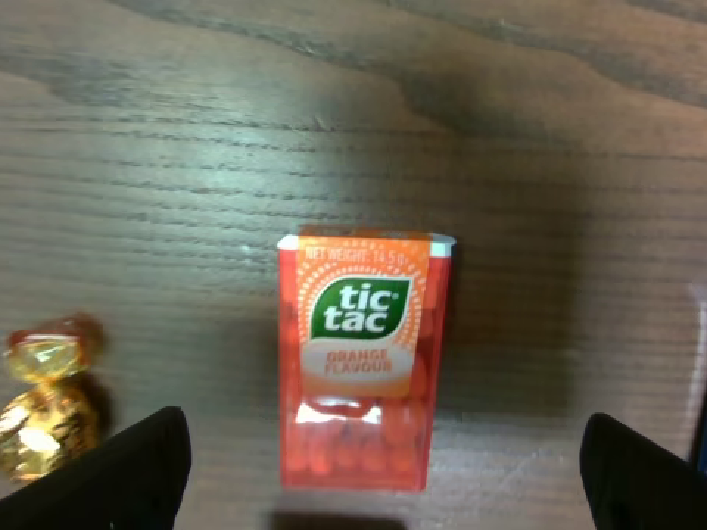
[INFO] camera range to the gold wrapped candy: 11.4 centimeters
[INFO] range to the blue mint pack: not in frame
